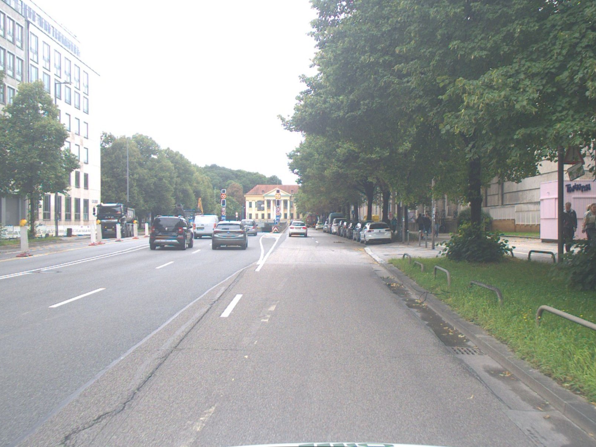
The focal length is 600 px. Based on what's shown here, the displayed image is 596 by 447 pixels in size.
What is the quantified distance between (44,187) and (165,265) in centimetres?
3064

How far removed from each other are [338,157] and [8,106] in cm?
2659

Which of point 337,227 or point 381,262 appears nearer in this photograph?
point 381,262

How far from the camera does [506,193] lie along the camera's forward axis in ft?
190

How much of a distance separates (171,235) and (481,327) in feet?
75.0

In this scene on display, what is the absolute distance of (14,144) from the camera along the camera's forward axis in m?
44.6

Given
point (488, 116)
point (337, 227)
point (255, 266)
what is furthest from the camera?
point (337, 227)

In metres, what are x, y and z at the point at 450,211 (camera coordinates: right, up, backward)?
(15.63, 1.18, -61.39)

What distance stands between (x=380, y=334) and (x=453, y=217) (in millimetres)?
55053

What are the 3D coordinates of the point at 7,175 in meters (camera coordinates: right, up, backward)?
(-22.35, 3.54, -46.89)

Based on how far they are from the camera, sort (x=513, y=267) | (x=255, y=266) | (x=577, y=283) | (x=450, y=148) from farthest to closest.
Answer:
(x=255, y=266), (x=450, y=148), (x=513, y=267), (x=577, y=283)

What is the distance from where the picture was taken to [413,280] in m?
15.0

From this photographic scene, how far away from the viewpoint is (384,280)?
16148mm

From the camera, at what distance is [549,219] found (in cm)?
3195

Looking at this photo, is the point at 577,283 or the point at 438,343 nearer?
the point at 438,343

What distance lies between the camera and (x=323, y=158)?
39.3 meters

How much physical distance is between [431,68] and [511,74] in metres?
1.86

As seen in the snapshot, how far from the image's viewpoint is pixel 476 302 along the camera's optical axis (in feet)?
29.9

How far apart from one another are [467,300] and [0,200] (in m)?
53.0

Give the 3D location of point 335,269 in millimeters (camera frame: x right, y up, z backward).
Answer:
(1215, -1415, -19394)

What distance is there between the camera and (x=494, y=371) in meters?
6.43

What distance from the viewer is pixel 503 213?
173ft

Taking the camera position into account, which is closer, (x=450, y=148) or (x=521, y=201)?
(x=450, y=148)
